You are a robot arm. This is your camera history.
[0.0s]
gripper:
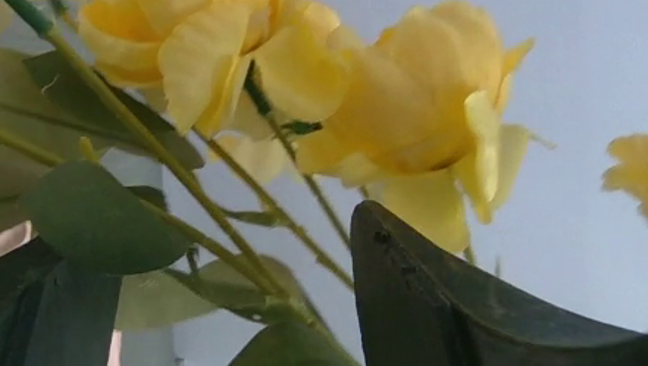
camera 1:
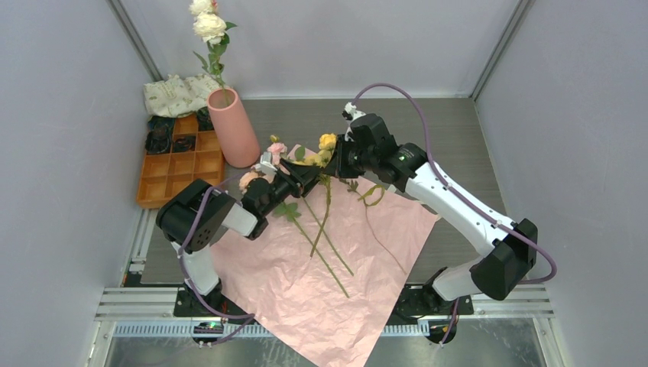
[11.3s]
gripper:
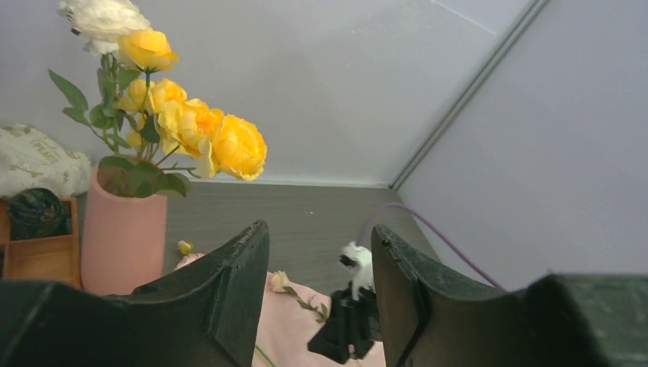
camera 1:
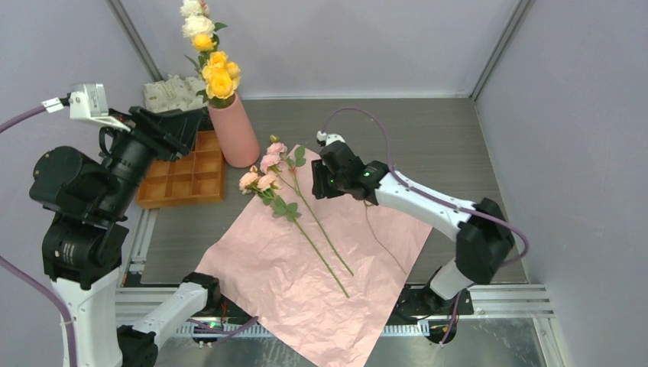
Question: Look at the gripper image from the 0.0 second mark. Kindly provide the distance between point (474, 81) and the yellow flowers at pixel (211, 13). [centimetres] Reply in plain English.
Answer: 5.2 cm or so.

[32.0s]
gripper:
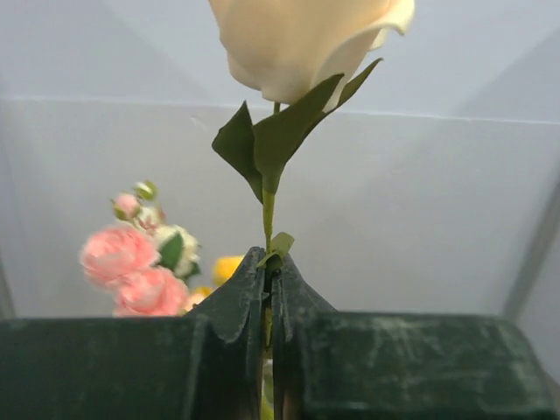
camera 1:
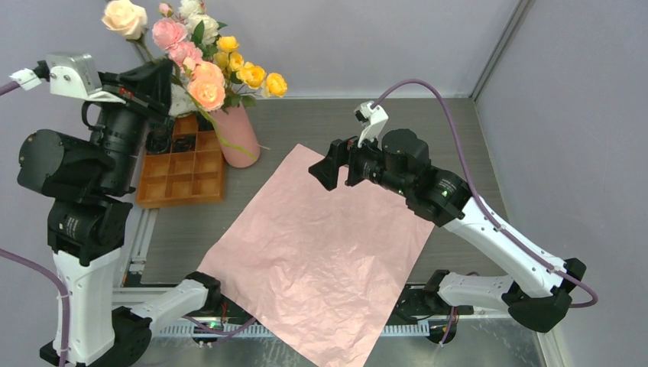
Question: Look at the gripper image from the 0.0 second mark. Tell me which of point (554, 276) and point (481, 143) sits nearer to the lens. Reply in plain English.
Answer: Point (481, 143) is closer.

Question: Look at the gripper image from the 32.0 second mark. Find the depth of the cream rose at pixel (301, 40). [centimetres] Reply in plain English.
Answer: 8.9 cm or so.

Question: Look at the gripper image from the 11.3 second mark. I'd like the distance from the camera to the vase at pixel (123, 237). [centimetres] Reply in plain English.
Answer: 44.4 cm from the camera.

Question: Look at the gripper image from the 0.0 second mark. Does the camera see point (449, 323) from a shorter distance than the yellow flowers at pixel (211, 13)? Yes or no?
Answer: Yes.

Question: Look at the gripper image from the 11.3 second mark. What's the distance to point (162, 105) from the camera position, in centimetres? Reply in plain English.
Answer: 35.0 cm.

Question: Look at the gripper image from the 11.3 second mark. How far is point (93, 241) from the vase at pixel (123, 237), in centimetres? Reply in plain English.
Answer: I get 4.3 cm.

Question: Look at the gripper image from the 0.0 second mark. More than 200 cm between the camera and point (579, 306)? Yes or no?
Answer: No.

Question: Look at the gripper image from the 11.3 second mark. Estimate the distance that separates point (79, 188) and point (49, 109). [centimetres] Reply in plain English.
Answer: Roughly 15.5 cm in a straight line.

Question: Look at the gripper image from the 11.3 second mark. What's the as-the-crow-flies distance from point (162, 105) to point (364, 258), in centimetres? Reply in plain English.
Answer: Around 32.1 cm.

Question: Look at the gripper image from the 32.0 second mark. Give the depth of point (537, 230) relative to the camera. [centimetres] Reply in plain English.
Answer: 93.8 cm from the camera.

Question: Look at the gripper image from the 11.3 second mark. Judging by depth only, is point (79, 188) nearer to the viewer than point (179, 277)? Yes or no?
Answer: No.

